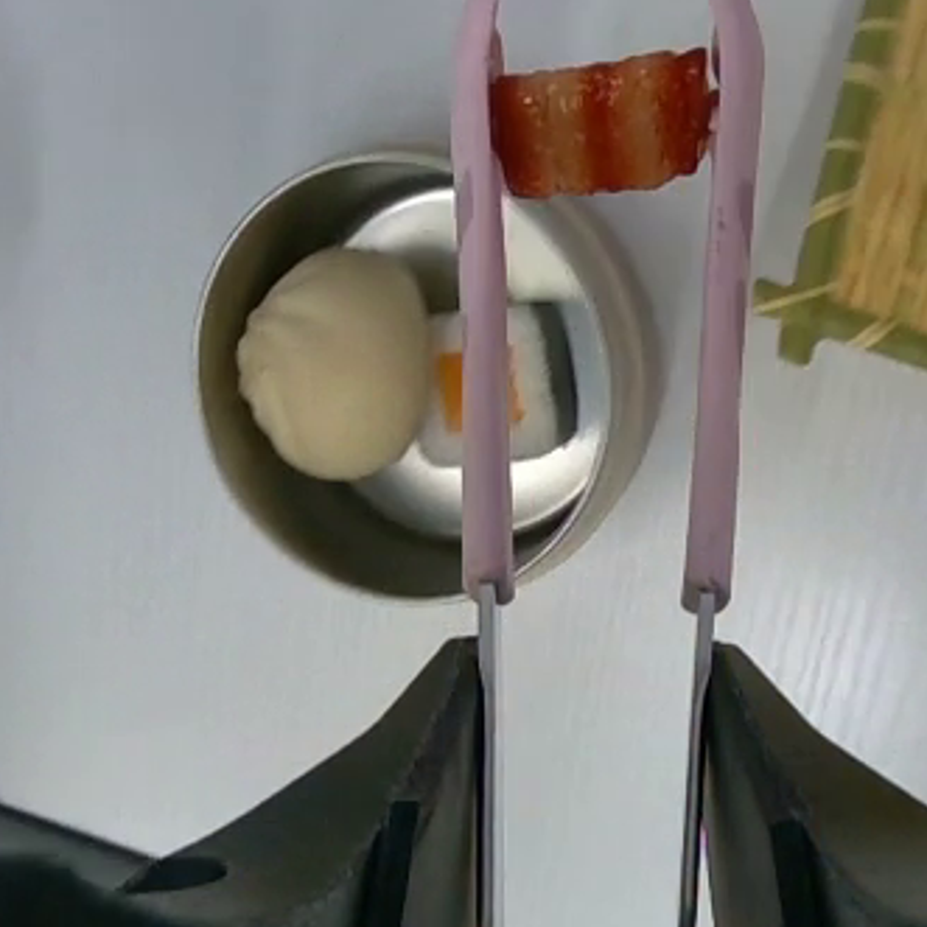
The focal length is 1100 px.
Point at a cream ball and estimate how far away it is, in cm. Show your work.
Position in the image: (331, 354)
Edge pixels: (333, 250), (333, 480)
Span in the image = 480 - 250 = 230 px
Physical span: about 5.7 cm
Distance = focal length * physical span / span in the image = 1100 * 5.7 / 230 = 27.3 cm
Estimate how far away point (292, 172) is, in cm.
31.4
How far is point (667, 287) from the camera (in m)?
0.296
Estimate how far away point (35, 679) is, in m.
0.380
